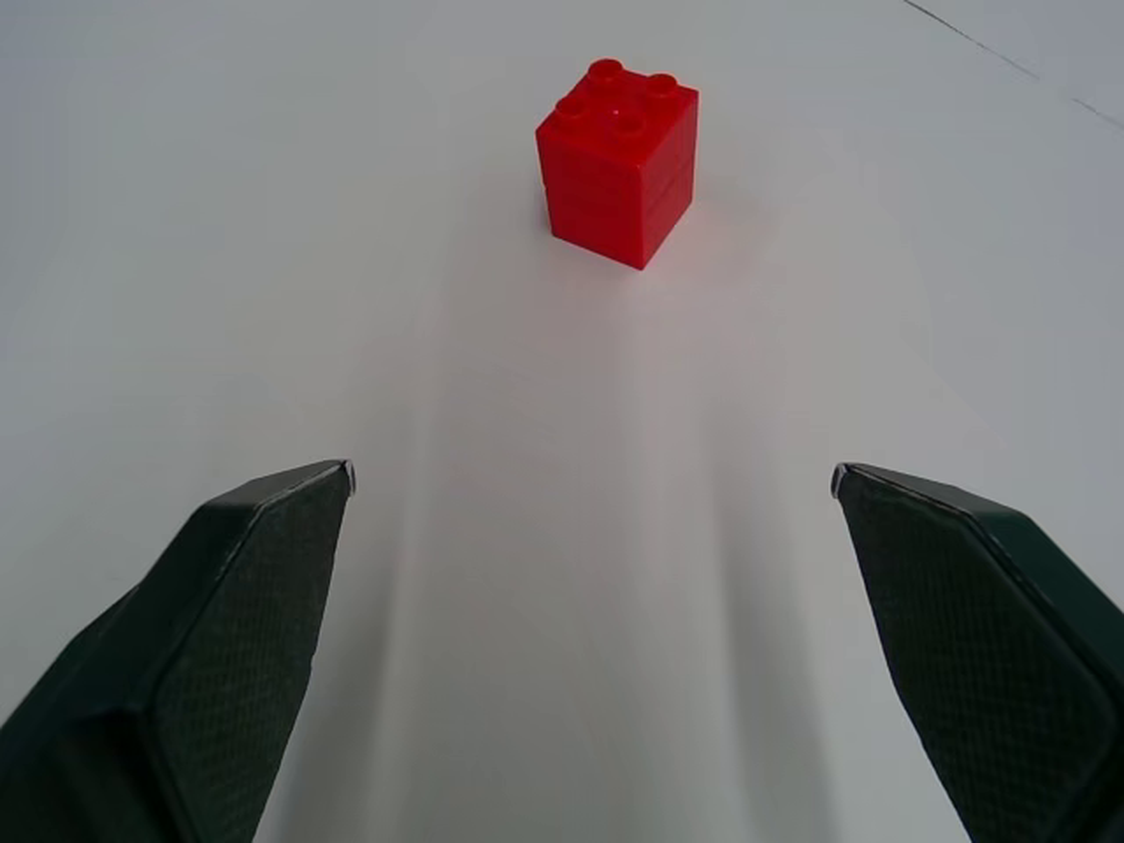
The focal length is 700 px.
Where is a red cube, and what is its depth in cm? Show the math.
Location: (619, 158)
Opposite edges: (581, 247), (650, 76)
Span in the image = √((650 − 581)² + (247 − 76)²) = 184 px
Physical span ≈ 4.8 cm
Depth = focal length × physical span / span in the image = 700 × 4.8 / 184 = 18.3 cm
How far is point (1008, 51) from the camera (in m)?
0.23
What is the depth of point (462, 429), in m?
0.18
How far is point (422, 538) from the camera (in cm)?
16.6
